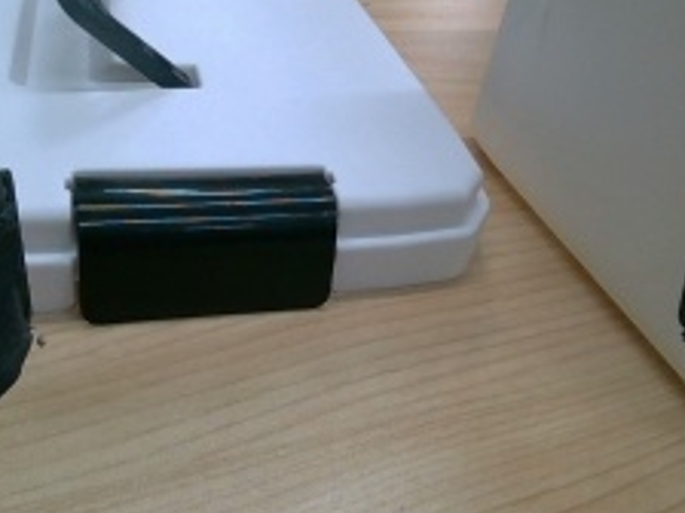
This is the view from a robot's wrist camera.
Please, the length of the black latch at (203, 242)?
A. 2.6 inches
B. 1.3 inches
A
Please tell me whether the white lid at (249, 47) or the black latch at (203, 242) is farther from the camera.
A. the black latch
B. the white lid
B
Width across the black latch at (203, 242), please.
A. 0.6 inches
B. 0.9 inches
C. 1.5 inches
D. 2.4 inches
C
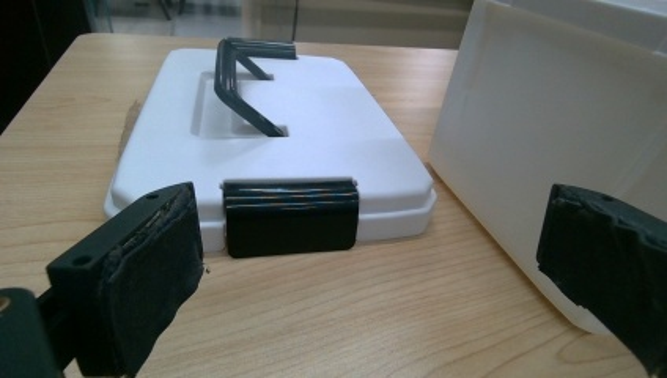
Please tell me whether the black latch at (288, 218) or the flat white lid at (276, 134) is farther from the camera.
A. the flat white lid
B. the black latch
A
